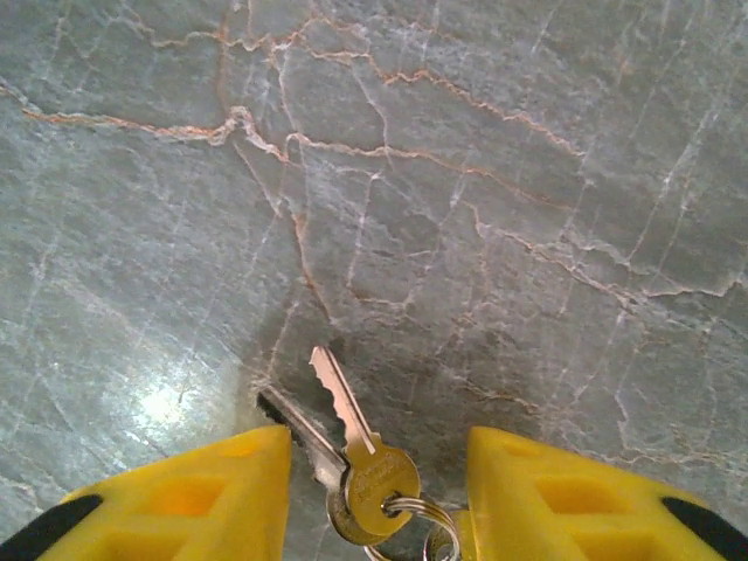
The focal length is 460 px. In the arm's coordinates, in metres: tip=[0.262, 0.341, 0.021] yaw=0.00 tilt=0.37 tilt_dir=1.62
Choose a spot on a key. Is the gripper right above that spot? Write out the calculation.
Key: pixel (382, 472)
Where the gripper would land: (380, 448)
Error right in the image: about 0.001 m
Error up in the image: about -0.003 m
Image right, in the arm's axes = (cos(yaw), sin(yaw)) = (cos(0.00), sin(0.00)) = (1.000, 0.000)
Image up, in the arm's axes = (-sin(yaw), cos(yaw)) = (0.000, 1.000)
Move = error right * image right + error up * image up = 0.001 * (1.000, 0.000) + (-0.003) * (0.000, 1.000) = (0.001, -0.003) m
Target = tip + move = (0.262, 0.341) + (0.001, -0.003) = (0.263, 0.338) m
Length of the move = sqrt(0.001^2 + (-0.003)^2) = 0.003 m
Lined up (within 0.02 m)? 0.003 < 0.02, so yes
